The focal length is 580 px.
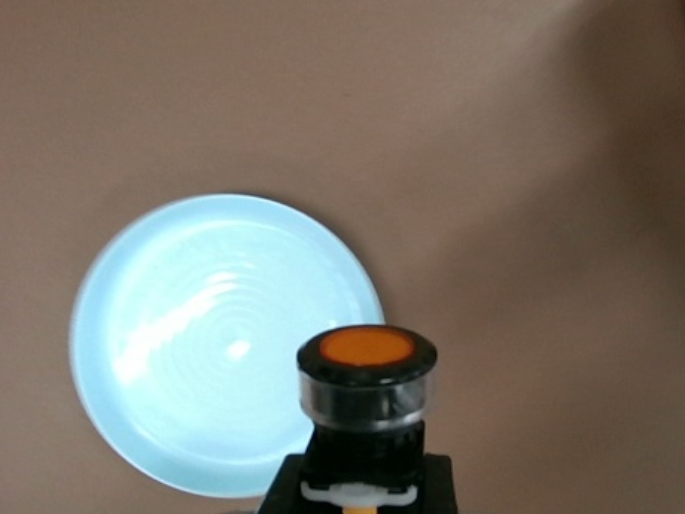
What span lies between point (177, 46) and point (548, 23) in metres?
0.233

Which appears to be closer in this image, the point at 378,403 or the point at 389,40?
the point at 378,403

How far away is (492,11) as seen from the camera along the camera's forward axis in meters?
0.368

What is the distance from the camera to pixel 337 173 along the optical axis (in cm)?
36.9

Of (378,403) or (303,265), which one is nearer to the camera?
(378,403)

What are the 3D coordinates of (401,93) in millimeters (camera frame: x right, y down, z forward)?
(38, -103, 368)

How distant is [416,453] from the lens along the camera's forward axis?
0.437 ft

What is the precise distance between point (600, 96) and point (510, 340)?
17.2cm

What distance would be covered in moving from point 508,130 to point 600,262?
10.8 cm

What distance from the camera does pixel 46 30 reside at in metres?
0.366

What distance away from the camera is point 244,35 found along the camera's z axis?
36.7 centimetres

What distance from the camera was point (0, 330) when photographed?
369 millimetres

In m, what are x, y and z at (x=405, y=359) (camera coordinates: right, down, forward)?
(0.015, 0.024, 0.132)

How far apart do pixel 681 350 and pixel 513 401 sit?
0.406 ft

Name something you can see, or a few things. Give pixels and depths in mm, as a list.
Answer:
- orange switch [365, 392]: 122 mm

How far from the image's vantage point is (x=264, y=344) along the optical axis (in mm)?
363

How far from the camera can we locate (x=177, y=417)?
1.189 ft
